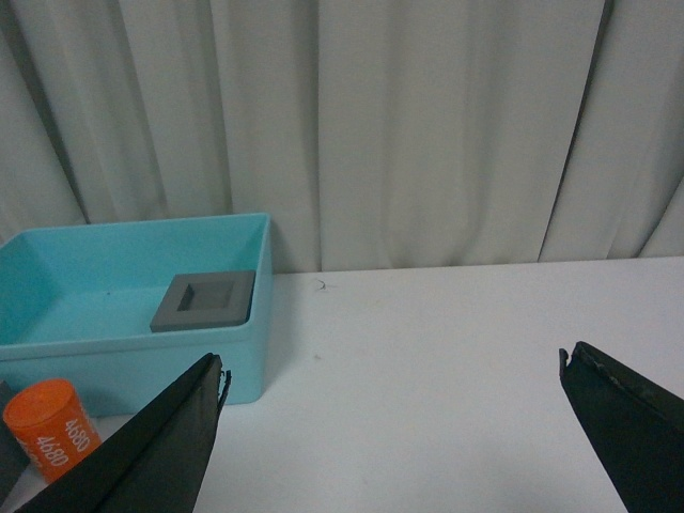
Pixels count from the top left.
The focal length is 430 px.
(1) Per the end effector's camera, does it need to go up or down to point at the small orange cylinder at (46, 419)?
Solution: down
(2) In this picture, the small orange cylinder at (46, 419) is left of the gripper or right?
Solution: left
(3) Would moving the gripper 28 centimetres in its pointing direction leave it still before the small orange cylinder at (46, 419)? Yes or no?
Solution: no
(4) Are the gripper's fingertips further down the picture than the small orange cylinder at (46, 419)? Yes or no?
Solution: no
